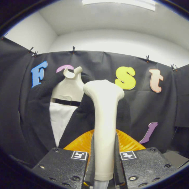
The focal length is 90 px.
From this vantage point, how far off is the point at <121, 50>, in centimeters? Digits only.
84.3
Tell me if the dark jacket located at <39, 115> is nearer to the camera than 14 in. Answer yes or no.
Yes.
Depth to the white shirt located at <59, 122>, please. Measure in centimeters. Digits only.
23.2
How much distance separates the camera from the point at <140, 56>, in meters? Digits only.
0.789
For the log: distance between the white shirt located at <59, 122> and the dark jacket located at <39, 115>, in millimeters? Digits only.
72
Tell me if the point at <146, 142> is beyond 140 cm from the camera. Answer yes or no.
No.
